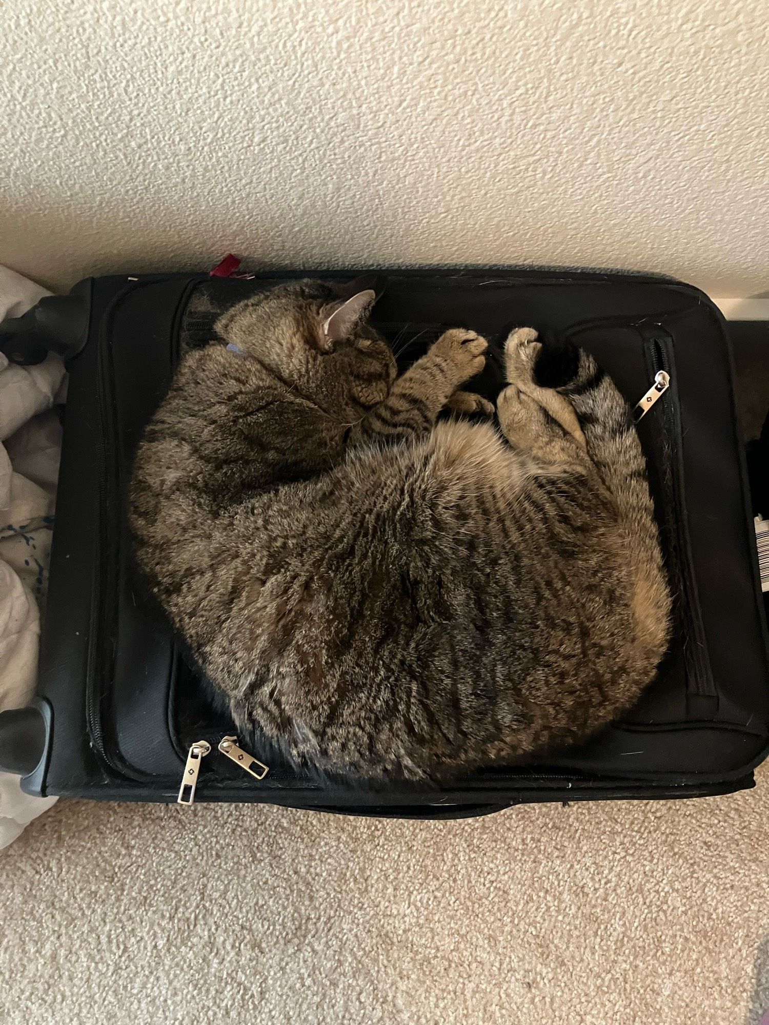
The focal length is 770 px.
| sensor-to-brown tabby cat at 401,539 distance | 0.551 m |
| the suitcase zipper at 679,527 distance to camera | 0.594 m |
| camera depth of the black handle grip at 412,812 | 0.591 m |
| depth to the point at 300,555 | 0.549 m |
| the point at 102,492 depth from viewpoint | 0.599 m |
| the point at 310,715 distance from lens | 0.523 m |
